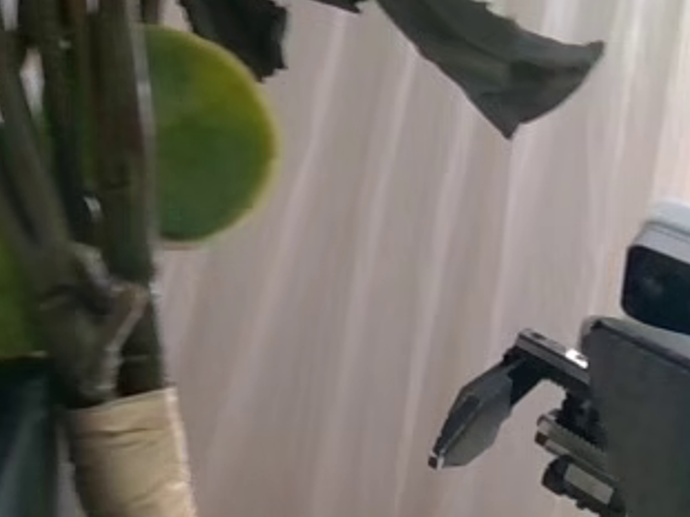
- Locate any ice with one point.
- This photo doesn't show any ice.
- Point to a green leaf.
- (x=211, y=132)
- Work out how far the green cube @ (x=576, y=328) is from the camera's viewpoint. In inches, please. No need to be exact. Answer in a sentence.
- I'd need a view that shows the green cube, and this one doesn't.
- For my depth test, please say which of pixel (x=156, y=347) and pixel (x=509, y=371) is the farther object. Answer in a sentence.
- Measured from the camera, the farther of pixel (x=156, y=347) and pixel (x=509, y=371) is pixel (x=509, y=371).
